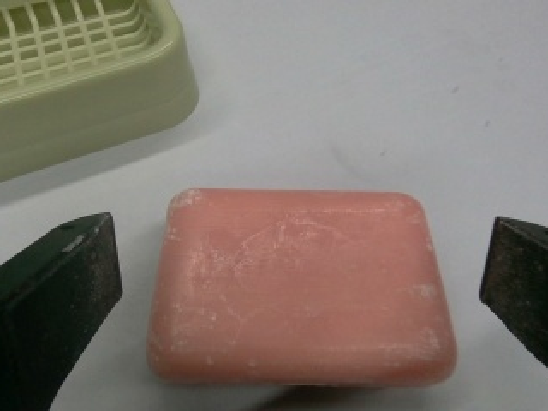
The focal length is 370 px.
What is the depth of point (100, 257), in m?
0.08
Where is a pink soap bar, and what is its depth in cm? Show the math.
Pixel: (300, 298)
Edges: (157, 285), (443, 290)
Apparent size = sqrt((443 - 157)^2 + (290 - 285)^2) = 286 px
Actual size: about 7.3 cm
Distance = focal length * actual size / apparent size = 370 * 7.3 / 286 = 9.4 cm
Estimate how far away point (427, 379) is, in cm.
8.8
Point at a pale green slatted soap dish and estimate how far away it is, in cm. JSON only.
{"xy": [60, 108], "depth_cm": 13.0}
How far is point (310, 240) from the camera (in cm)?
10.0
